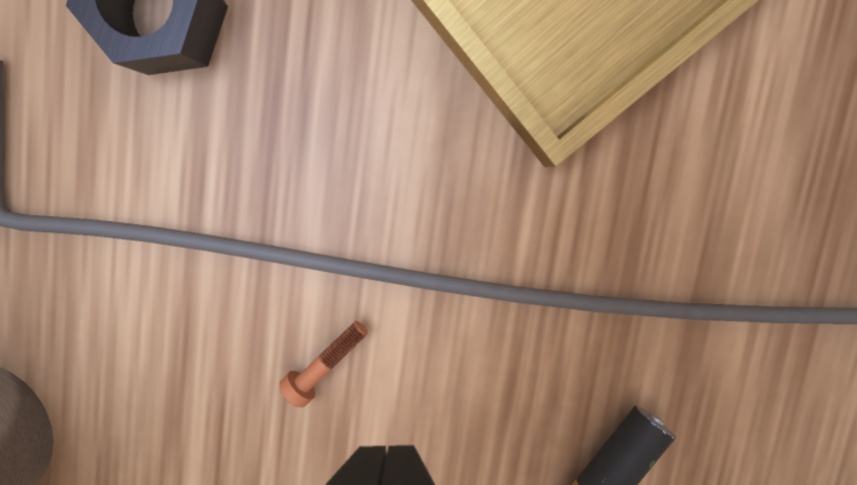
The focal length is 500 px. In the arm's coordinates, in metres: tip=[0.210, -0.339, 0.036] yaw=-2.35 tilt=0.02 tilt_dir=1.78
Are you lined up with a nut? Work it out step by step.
Nut: pixel (160, 49)
Going straight down, the gripper lands at: (404, 357)
Offset right in the picture ≈ -0.062 m
Offset up in the picture ≈ 0.094 m
Picture right, in the arm's axes = (cos(yaw), sin(yaw)) = (cos(-2.35), sin(-2.35)) = (-0.703, -0.711)
Picture up, in the arm's axes = (-sin(yaw), cos(yaw)) = (0.711, -0.703)
Move = offset right × picture right + offset up × picture up = -0.062 × (-0.703, -0.711) + 0.094 × (0.711, -0.703) = (0.110, -0.022) m
Goal = tip + move = (0.210, -0.339) + (0.110, -0.022) = (0.320, -0.361) m
Length of the move = √(0.110² + (-0.022)²) = 0.112 m
Lined up (within 0.02 m)? 0.112 ≥ 0.02, so no
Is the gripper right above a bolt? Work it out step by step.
Bolt: pixel (304, 380)
Going straight down, the gripper lands at: (404, 357)
Offset right in the picture ≈ -0.031 m
Offset up in the picture ≈ -0.004 m
Picture right, in the arm's axes = (cos(yaw), sin(yaw)) = (cos(-2.35), sin(-2.35)) = (-0.703, -0.711)
Picture up, in the arm's axes = (-sin(yaw), cos(yaw)) = (0.711, -0.703)
Move = offset right × picture right + offset up × picture up = -0.031 × (-0.703, -0.711) + (-0.004) × (0.711, -0.703) = (0.019, 0.025) m
Goal = tip + move = (0.210, -0.339) + (0.019, 0.025) = (0.229, -0.314) m
Length of the move = √(0.019² + 0.025²) = 0.031 m
Lined up (within 0.02 m)? 0.031 ≥ 0.02, so no
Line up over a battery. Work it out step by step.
Battery: pixel (629, 451)
Going straight down, the gripper lands at: (404, 357)
Offset right in the picture ≈ 0.068 m
Offset up in the picture ≈ -0.027 m
Picture right, in the arm's axes = (cos(yaw), sin(yaw)) = (cos(-2.35), sin(-2.35)) = (-0.703, -0.711)
Picture up, in the arm's axes = (-sin(yaw), cos(yaw)) = (0.711, -0.703)
Move = offset right × picture right + offset up × picture up = 0.068 × (-0.703, -0.711) + (-0.027) × (0.711, -0.703) = (-0.067, -0.029) m
Goal = tip + move = (0.210, -0.339) + (-0.067, -0.029) = (0.143, -0.368) m
Length of the move = √((-0.067)² + (-0.029)²) = 0.073 m
Lined up before moving (within 0.02 m)? 0.073 ≥ 0.02, so no
